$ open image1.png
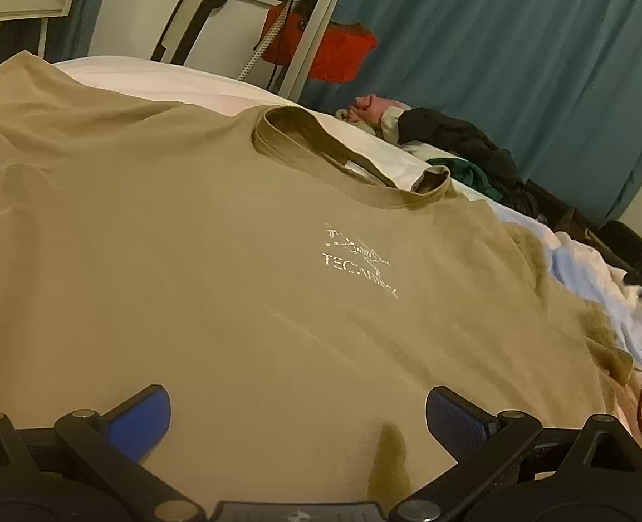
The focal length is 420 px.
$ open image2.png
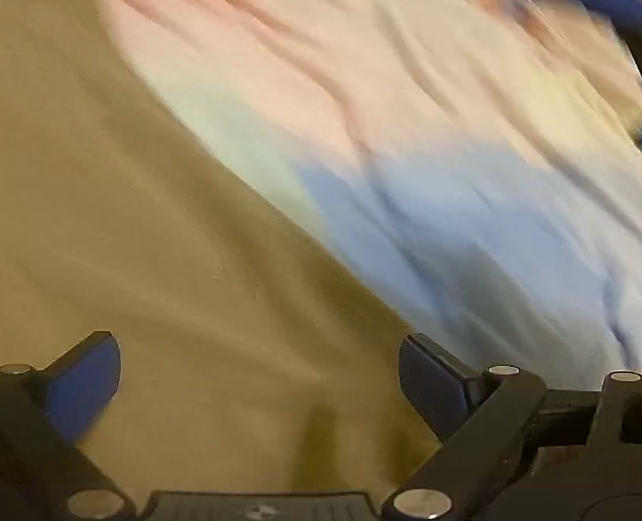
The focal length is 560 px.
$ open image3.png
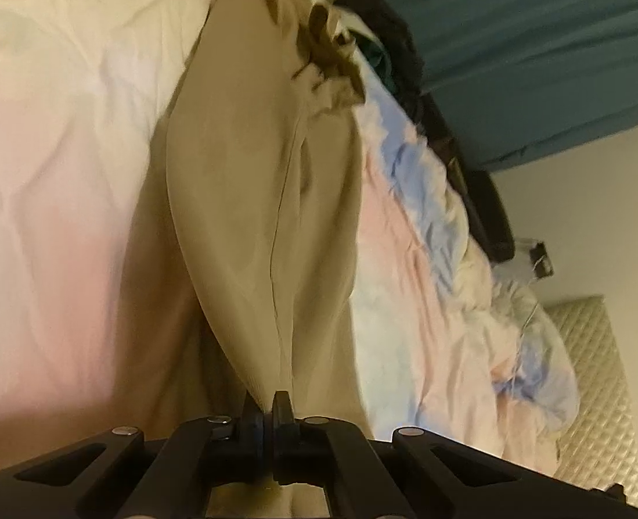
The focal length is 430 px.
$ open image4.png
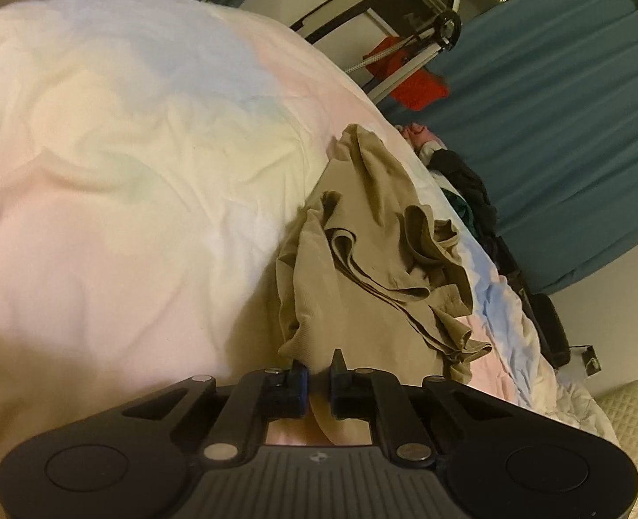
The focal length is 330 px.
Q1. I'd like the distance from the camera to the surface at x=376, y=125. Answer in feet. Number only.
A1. 2.0

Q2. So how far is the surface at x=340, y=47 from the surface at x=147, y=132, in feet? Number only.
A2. 5.6

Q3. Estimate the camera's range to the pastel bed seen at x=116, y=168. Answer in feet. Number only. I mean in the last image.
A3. 0.5

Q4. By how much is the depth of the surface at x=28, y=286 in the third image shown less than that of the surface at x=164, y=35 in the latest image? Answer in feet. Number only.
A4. 0.3

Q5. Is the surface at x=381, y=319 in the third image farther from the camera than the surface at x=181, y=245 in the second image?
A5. yes

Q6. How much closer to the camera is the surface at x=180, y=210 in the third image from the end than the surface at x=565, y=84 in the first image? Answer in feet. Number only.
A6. 4.3

